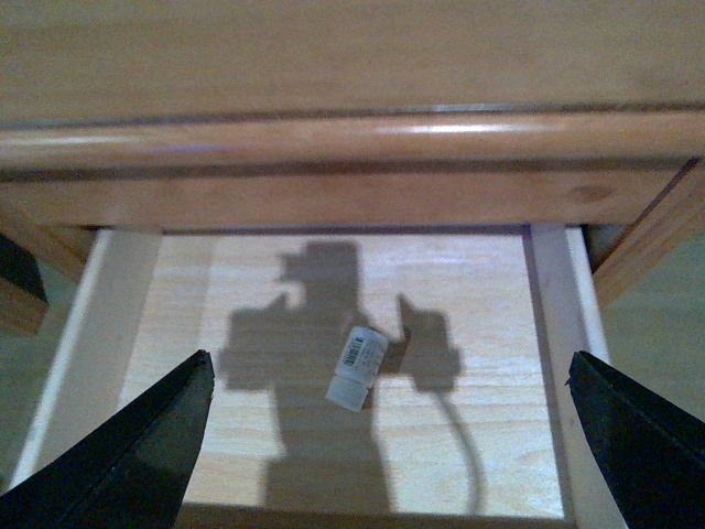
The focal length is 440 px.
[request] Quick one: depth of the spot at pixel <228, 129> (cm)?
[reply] 17.8
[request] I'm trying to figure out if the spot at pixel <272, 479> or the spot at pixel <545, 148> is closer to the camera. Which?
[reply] spot at pixel <545, 148>
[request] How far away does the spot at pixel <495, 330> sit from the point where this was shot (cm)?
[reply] 33.0
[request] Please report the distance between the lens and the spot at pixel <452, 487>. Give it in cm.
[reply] 28.9
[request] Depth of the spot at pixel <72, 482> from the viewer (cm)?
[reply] 6.3
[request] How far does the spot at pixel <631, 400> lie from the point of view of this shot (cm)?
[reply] 8.1
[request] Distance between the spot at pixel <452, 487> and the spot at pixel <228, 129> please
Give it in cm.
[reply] 25.8
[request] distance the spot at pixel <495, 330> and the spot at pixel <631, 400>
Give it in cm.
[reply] 25.6
